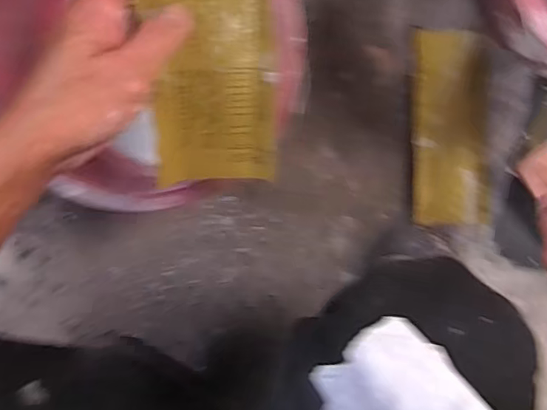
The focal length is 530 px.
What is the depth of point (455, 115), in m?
0.63
